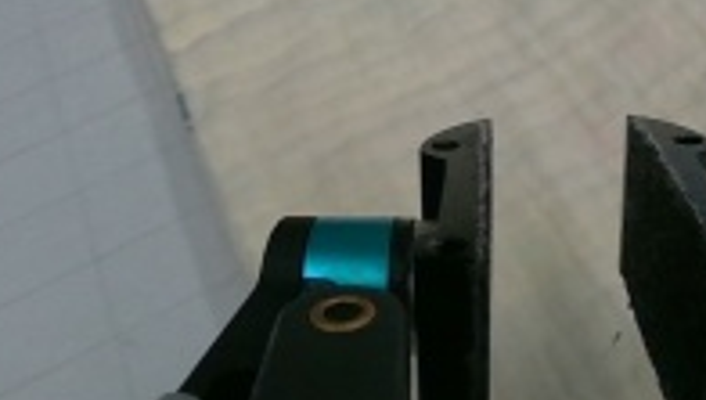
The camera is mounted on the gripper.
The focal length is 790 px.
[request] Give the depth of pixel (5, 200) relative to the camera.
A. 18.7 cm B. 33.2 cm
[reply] A.
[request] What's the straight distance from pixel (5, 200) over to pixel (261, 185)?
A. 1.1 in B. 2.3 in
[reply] B.
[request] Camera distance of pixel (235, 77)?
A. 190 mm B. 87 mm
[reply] A.
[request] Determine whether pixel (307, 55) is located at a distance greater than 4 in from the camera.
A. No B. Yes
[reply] B.
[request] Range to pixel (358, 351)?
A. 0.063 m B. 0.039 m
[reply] A.
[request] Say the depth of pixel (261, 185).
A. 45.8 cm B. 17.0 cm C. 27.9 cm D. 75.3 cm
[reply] B.
